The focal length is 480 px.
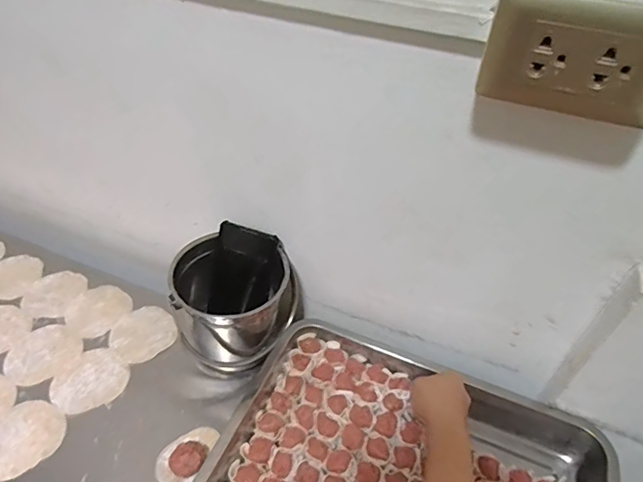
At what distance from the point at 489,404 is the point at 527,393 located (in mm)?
49

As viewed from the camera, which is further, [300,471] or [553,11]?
[300,471]

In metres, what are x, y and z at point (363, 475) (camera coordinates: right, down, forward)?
(0.043, 0.243, 0.497)

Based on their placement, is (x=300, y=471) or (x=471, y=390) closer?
(x=300, y=471)

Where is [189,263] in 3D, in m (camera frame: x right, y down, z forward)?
(-0.161, 0.028, 0.583)

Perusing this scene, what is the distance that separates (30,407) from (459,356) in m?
0.511

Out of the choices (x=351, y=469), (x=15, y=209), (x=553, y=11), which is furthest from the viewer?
(x=15, y=209)

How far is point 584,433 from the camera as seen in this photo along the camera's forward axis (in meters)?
0.524

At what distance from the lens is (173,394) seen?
581 mm

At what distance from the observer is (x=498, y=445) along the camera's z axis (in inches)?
22.26

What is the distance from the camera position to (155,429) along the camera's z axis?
54.5 centimetres

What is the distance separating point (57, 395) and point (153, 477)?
6.36 inches

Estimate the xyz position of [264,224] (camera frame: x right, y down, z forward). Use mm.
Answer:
(-70, -20, 589)

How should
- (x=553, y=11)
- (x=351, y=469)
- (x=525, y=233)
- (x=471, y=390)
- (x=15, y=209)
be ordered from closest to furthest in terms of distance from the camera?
(x=553, y=11), (x=525, y=233), (x=351, y=469), (x=471, y=390), (x=15, y=209)

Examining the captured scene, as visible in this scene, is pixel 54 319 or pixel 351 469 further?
pixel 54 319

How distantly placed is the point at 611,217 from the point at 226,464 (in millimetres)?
438

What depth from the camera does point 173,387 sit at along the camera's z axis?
58.7cm

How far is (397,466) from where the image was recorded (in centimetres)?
50.6

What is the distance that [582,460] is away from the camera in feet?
1.730

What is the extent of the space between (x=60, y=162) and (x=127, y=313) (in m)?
0.261

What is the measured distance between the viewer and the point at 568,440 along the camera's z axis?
53.4cm

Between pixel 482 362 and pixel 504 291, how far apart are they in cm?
11.7

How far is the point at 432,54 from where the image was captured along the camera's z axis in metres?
0.386
